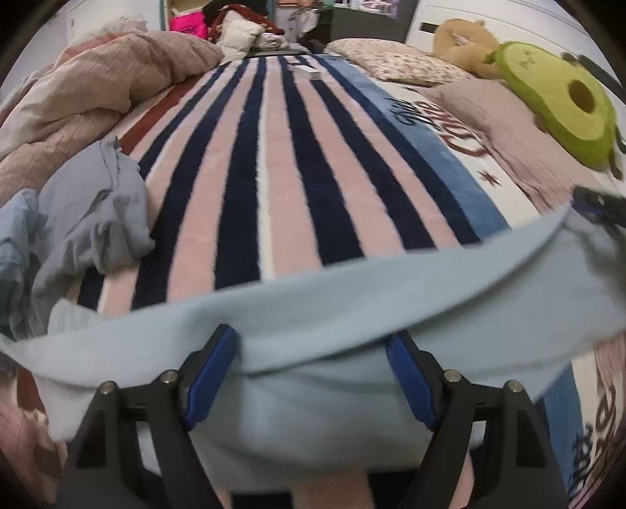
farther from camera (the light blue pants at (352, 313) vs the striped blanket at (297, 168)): The striped blanket.
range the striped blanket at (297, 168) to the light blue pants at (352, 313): 16.0 centimeters.
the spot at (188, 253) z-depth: 16.2 centimeters.
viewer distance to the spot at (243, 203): 19.5 centimeters.
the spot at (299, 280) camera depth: 13.8 centimeters.
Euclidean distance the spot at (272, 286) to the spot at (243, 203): 9.5 centimeters.
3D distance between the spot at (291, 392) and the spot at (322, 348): 2.9 centimeters.
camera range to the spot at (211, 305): 12.6 centimeters.
